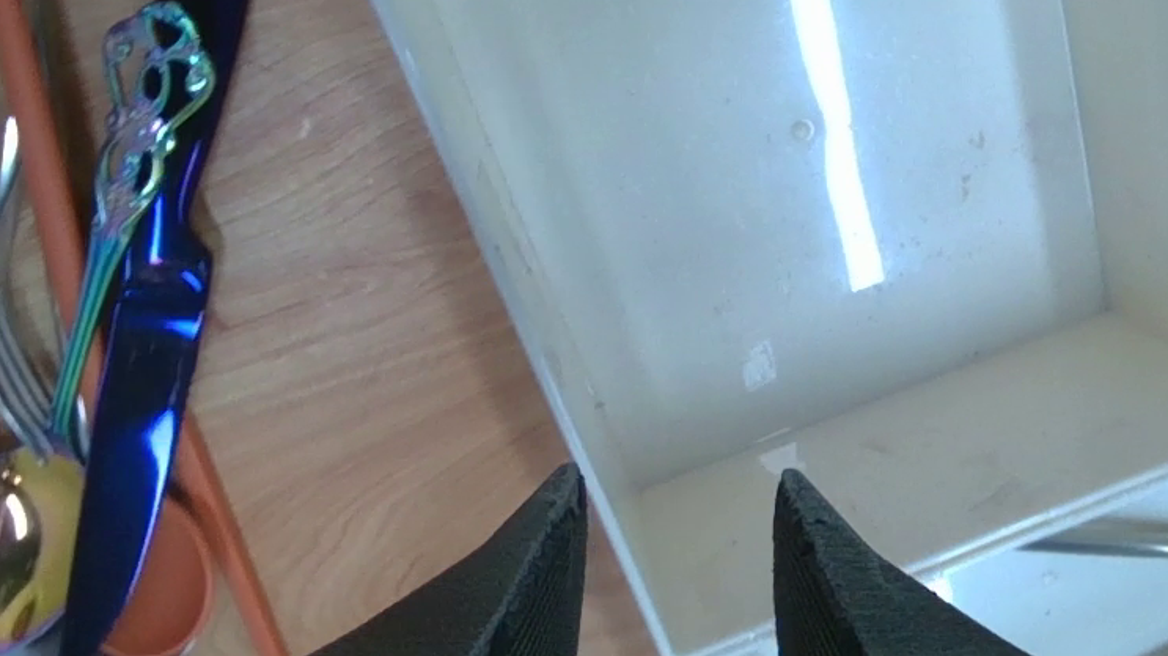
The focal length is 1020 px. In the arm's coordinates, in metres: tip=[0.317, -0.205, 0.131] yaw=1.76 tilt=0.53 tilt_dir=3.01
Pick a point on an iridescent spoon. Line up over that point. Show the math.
Iridescent spoon: at (16, 505)
Going straight down, the gripper lands at: (597, 271)
Error right in the image ≈ -0.139 m
Error up in the image ≈ -0.046 m
Image right, in the arm's axes = (cos(yaw), sin(yaw)) = (cos(1.76), sin(1.76)) = (-0.188, 0.982)
Image up, in the arm's axes = (-sin(yaw), cos(yaw)) = (-0.982, -0.188)
Move = error right · image right + error up · image up = -0.139 · (-0.188, 0.982) + (-0.046) · (-0.982, -0.188) = (0.071, -0.128) m
New position = tip + move = (0.317, -0.205) + (0.071, -0.128) = (0.388, -0.333) m
Length of the move = √(0.071² + (-0.128)²) = 0.146 m
Lined up already (within 0.02 m)? 0.146 ≥ 0.02, so no
